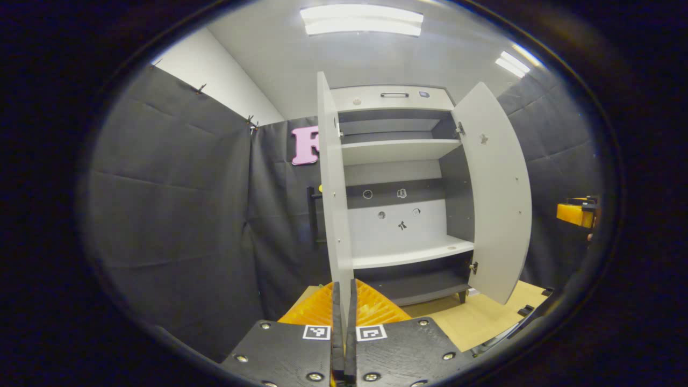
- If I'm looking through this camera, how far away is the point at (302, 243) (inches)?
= 13.7
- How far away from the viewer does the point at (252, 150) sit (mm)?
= 384
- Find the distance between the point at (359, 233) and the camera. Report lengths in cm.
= 27.5
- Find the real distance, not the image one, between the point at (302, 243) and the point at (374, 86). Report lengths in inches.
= 14.0
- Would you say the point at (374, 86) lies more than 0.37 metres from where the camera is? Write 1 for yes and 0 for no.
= 0
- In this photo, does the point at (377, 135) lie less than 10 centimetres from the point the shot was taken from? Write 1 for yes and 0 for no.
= 0
